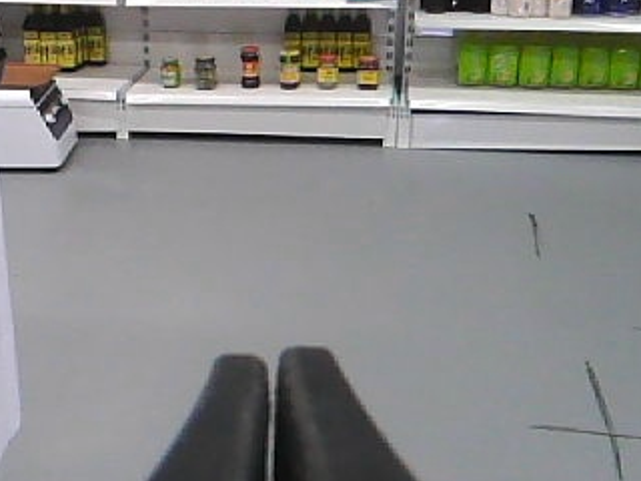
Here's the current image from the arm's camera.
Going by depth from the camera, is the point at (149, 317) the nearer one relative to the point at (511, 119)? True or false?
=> True
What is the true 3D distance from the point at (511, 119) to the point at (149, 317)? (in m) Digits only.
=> 1.57
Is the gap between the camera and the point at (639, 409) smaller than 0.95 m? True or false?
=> False
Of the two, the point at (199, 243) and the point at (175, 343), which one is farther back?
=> point at (199, 243)
